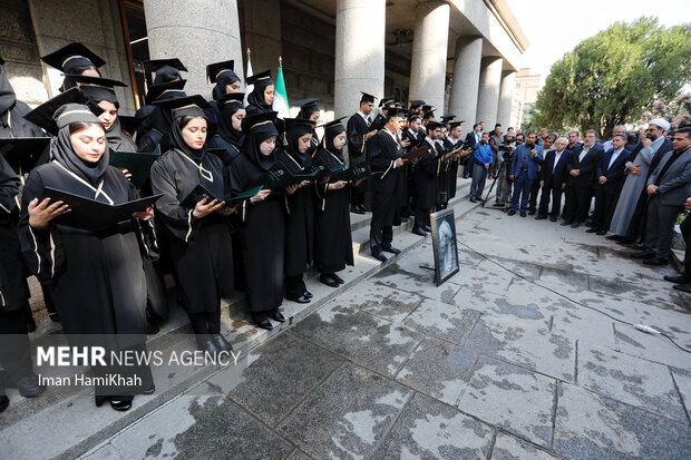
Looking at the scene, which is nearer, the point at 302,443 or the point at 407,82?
the point at 302,443

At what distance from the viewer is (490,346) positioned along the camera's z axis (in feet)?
10.8

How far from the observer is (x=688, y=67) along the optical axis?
20531 mm

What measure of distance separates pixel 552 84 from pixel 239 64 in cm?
2767

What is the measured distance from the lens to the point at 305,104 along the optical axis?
4.09 metres

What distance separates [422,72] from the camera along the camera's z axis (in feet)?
31.0

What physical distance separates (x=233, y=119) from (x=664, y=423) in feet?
15.8

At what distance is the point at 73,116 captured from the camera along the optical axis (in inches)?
72.2

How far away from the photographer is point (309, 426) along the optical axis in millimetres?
2324

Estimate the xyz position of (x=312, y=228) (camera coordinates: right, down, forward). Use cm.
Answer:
(-41, -1, 397)

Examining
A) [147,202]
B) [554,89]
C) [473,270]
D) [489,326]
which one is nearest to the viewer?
[147,202]

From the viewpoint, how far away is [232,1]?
13.5 ft

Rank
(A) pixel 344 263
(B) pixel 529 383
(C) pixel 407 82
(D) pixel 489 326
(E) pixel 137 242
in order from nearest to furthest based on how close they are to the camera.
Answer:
(E) pixel 137 242 → (B) pixel 529 383 → (D) pixel 489 326 → (A) pixel 344 263 → (C) pixel 407 82

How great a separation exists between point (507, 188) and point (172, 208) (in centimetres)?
997

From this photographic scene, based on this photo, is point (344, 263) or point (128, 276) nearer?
point (128, 276)

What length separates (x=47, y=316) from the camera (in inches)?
112

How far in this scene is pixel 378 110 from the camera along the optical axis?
7309 mm

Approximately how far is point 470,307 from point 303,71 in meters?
9.43

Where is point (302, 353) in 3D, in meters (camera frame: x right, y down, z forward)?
(-0.42, 1.22, 3.12)

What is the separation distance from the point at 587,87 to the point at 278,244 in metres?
28.1

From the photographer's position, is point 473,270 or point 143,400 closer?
point 143,400

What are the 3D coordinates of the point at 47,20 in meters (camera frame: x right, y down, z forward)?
(-4.93, -3.47, 5.22)

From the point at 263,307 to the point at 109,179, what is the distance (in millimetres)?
1804
